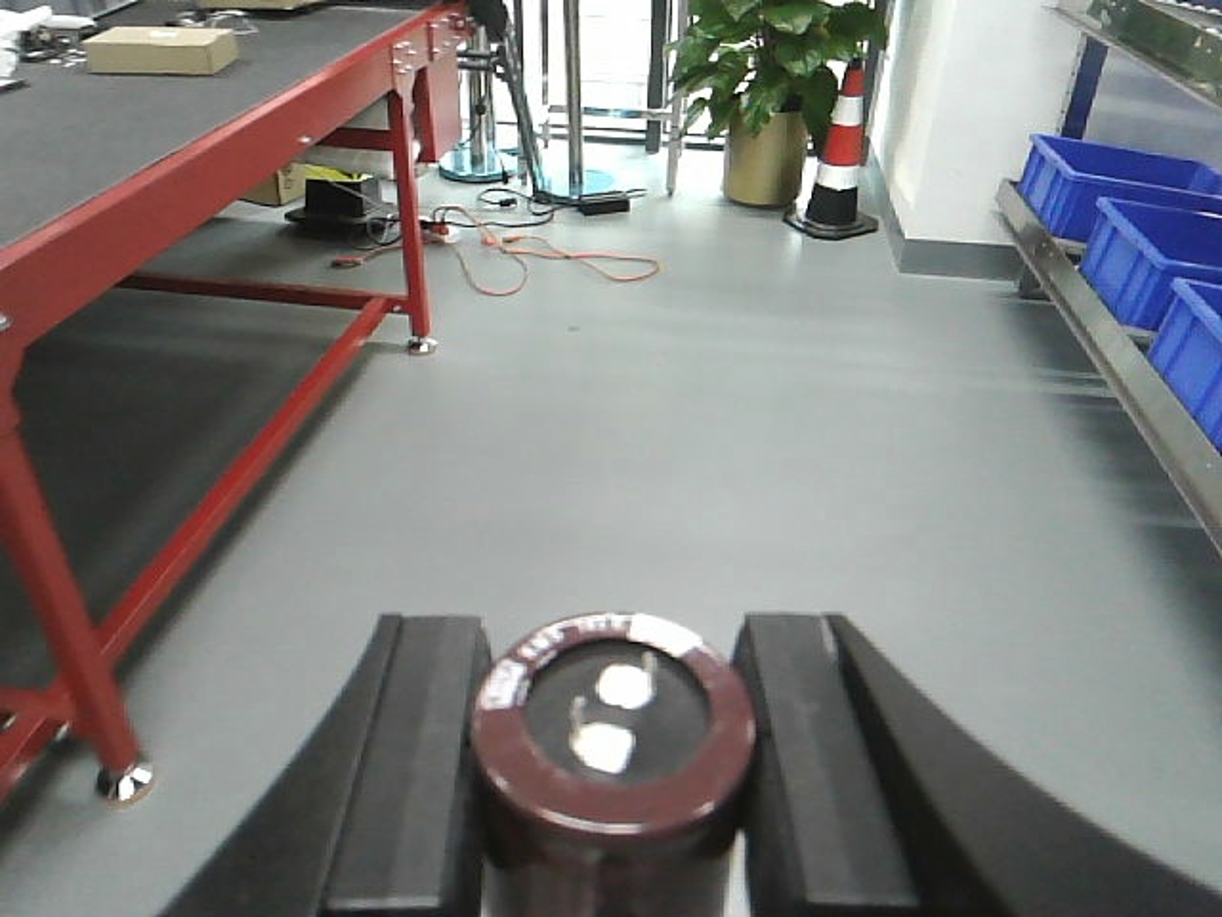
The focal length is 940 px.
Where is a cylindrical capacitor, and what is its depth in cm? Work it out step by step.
Position in the image: (613, 726)
Edges: (480, 765), (749, 765)
Apparent size = 749 - 480 = 269 px
Actual size ≈ 2.6 cm
Distance = focal length * actual size / apparent size = 940 * 2.6 / 269 = 9.1 cm
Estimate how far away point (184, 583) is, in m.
1.678
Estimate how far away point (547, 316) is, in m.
2.544
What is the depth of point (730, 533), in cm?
180.6
